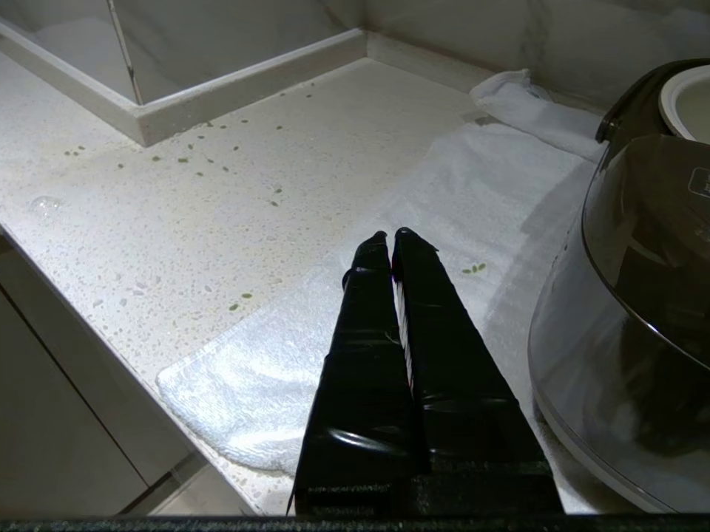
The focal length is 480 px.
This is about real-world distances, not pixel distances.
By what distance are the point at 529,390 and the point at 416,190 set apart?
0.26m

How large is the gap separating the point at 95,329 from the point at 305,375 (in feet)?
0.59

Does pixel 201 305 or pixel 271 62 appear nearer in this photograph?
pixel 201 305

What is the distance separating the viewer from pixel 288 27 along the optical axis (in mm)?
680

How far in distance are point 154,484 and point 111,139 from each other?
0.75 m

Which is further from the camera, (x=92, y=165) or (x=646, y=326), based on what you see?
(x=92, y=165)

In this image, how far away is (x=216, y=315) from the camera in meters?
0.40

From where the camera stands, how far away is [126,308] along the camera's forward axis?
0.41 meters

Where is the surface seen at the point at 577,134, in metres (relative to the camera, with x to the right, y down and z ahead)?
(0.258, -0.151, 0.554)

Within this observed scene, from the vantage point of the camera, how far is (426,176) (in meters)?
0.54

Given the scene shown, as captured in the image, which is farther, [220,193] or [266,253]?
[220,193]

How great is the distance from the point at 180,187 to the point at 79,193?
0.10 metres

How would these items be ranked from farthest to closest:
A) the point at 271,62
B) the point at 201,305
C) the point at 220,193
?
the point at 271,62 > the point at 220,193 > the point at 201,305

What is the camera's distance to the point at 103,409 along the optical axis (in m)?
0.79

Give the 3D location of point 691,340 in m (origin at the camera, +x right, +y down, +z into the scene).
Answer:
(0.135, 0.030, 0.190)

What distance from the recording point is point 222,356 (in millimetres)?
364

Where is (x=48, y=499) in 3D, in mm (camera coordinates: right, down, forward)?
(-507, 387, 790)

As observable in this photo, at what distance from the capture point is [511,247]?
1.500ft

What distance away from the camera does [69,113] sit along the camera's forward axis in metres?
0.64

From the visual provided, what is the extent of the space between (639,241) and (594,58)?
0.49m

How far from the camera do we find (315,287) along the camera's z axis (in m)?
0.41

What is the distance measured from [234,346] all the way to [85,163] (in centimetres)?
34.0

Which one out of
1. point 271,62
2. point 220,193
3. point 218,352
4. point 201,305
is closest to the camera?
point 218,352
